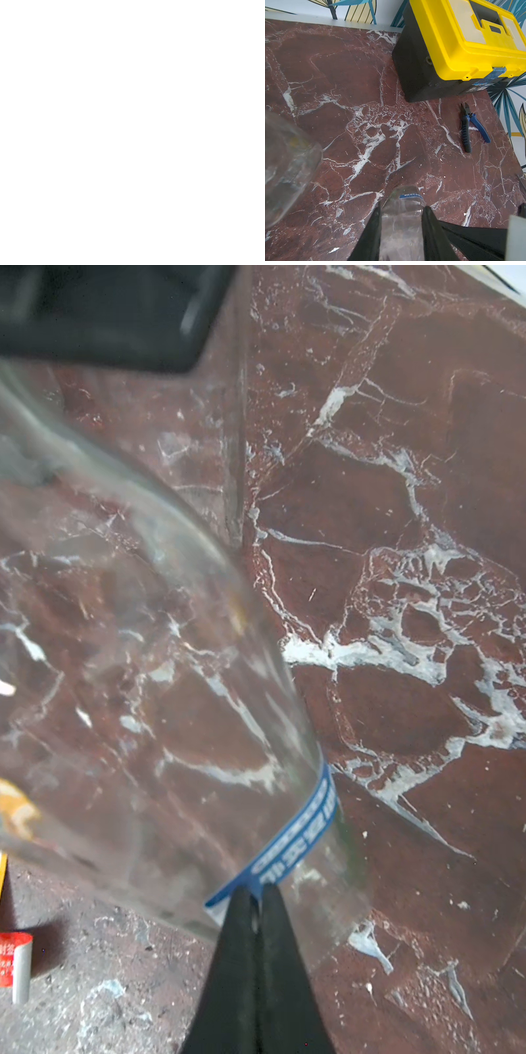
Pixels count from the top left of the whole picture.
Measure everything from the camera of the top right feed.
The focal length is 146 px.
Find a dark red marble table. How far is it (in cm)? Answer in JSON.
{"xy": [341, 90], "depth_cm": 30.8}
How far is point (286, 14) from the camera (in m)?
0.312
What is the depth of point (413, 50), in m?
0.307
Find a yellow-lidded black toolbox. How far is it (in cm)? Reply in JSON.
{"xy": [464, 45], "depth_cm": 23.8}
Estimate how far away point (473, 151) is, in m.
0.452
